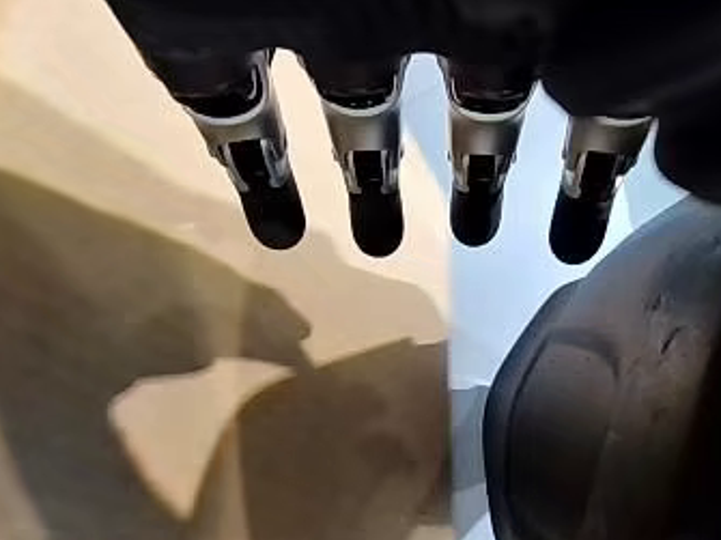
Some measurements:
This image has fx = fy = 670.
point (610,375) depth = 4.9 inches
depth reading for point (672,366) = 3.8 inches
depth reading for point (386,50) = 3.2 inches
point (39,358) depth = 5.2 inches
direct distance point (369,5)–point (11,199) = 3.6 inches
